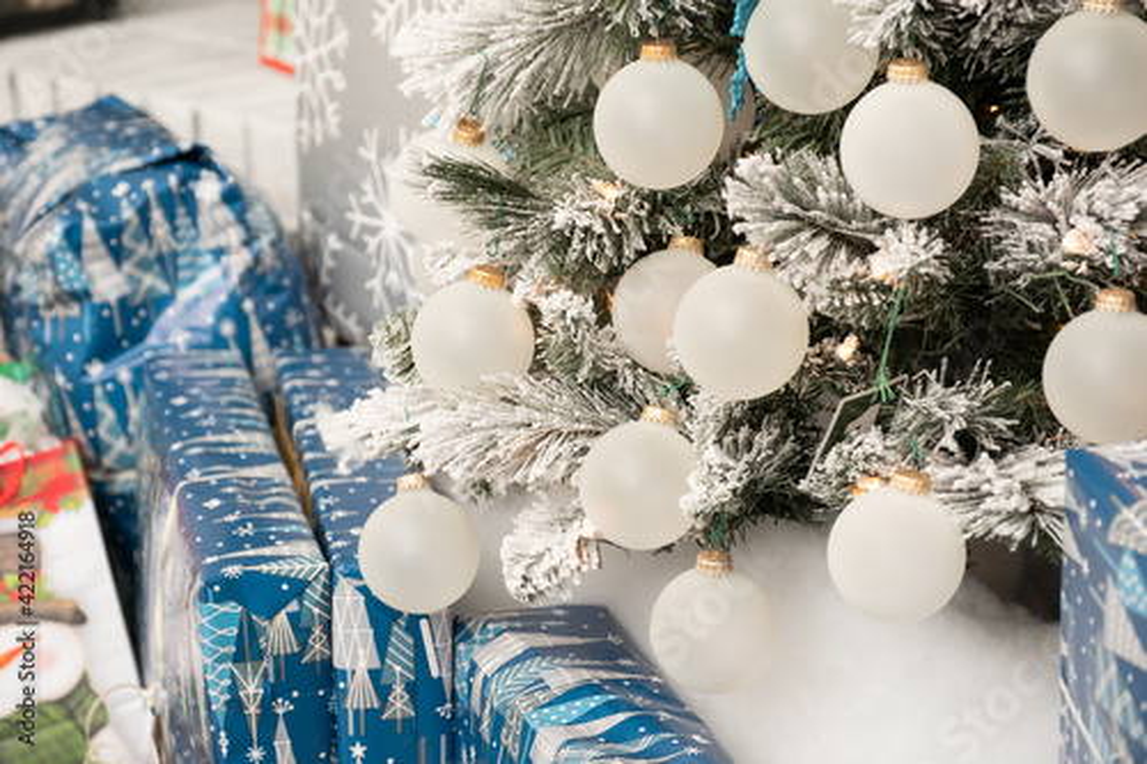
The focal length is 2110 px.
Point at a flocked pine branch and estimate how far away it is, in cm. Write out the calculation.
Location: (485, 427)
Edge pixels: (320, 430), (638, 414)
Apparent size = sqrt((638 - 320)^2 + (430 - 414)^2) = 318 px
Real size ≈ 18.9 cm
Depth = focal length * real size / apparent size = 2110 * 18.9 / 318 = 125.4 cm
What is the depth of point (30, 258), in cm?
186.6
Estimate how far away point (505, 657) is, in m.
1.300
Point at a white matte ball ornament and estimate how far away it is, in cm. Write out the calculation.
Location: (898, 551)
Edge pixels: (891, 622), (904, 471)
Apparent size = sqrt((904 - 891)^2 + (622 - 471)^2) = 152 px
Real size ≈ 7.5 cm
Depth = focal length * real size / apparent size = 2110 * 7.5 / 152 = 104.1 cm
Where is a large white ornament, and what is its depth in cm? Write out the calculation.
Location: (909, 145)
Edge pixels: (907, 60), (911, 219)
Apparent size = sqrt((911 - 907)^2 + (219 - 60)^2) = 159 px
Real size ≈ 7.6 cm
Depth = focal length * real size / apparent size = 2110 * 7.6 / 159 = 100.9 cm
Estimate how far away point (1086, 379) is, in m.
1.011
